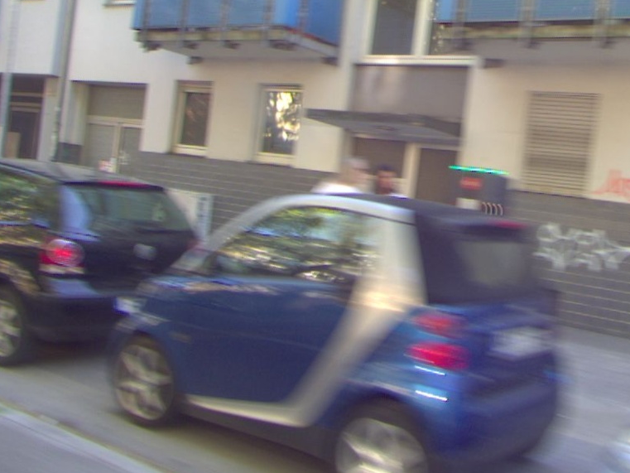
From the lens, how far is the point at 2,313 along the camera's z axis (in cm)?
653

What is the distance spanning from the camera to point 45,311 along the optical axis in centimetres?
621

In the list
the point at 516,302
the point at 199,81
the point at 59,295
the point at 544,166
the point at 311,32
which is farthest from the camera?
the point at 199,81

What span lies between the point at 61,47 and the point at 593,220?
41.9 ft

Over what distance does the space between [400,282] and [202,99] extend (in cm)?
1380

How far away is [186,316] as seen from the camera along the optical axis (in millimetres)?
5021

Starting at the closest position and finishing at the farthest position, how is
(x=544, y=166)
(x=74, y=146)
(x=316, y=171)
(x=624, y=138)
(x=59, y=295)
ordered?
(x=59, y=295) < (x=624, y=138) < (x=544, y=166) < (x=316, y=171) < (x=74, y=146)

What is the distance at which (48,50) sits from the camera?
18724 millimetres

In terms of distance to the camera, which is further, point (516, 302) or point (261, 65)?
point (261, 65)

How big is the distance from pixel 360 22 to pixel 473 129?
2973mm

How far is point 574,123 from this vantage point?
10.8m

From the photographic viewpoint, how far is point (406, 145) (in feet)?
42.3

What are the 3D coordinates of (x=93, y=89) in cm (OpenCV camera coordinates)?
(-467, -309, 1879)

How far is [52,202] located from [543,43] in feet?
20.4

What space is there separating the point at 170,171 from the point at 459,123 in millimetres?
6419

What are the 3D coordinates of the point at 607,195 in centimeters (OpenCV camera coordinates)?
(385, -52, 1031)

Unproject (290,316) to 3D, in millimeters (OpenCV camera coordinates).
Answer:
(-117, 407, 4476)

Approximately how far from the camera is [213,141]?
611 inches

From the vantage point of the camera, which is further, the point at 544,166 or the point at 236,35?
the point at 236,35

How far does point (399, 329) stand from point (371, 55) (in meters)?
10.00

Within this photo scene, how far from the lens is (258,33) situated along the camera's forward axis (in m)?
12.9

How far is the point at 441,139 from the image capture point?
1233cm
